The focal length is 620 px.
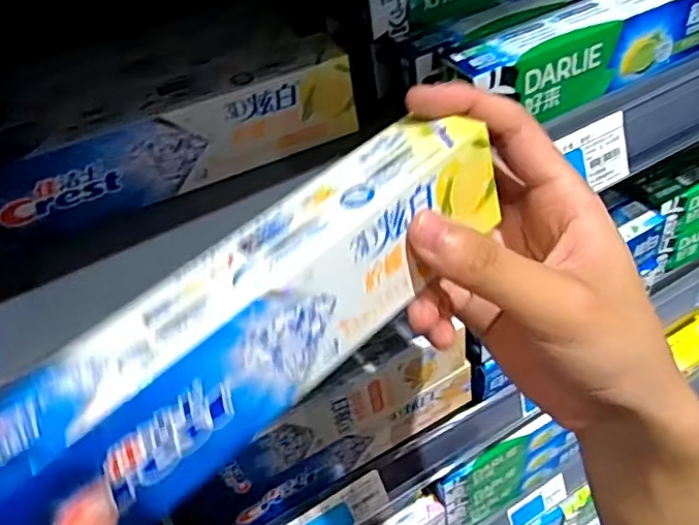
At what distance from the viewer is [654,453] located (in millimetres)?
256

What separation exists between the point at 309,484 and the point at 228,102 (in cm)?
26.6

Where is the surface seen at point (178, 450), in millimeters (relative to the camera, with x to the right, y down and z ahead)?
(-54, 60, 197)

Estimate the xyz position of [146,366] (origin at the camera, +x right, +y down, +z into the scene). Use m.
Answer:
(-0.061, 0.032, 0.188)

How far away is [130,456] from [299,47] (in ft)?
0.83

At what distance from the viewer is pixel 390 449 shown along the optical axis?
1.520ft

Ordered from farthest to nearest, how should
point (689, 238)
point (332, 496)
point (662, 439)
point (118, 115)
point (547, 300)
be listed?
1. point (689, 238)
2. point (332, 496)
3. point (118, 115)
4. point (662, 439)
5. point (547, 300)

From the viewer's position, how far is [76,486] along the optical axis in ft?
0.59

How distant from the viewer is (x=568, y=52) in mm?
335

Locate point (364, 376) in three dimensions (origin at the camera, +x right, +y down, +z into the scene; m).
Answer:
(0.011, 0.077, 0.408)

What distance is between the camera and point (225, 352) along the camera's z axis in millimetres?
197

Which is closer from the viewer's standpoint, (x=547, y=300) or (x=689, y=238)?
(x=547, y=300)

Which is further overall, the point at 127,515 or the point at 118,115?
the point at 118,115

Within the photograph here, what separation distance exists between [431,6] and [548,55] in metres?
0.07

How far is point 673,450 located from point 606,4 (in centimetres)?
25.0

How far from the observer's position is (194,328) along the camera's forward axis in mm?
195

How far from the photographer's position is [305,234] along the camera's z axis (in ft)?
0.71

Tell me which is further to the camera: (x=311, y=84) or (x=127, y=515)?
(x=311, y=84)

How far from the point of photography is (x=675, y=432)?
0.25 meters

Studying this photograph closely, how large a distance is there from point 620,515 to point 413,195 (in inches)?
7.82

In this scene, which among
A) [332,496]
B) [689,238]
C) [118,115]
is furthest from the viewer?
[689,238]

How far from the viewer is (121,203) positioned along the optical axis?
0.35 meters

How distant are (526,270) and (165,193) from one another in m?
0.21
